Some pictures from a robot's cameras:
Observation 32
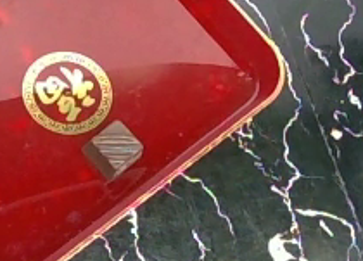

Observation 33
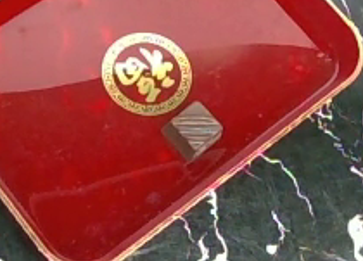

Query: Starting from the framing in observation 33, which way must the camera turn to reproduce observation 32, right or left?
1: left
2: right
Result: 2: right
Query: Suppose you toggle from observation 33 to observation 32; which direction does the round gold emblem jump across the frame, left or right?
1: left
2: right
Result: 1: left
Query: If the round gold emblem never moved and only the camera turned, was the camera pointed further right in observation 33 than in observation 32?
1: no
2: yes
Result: 1: no
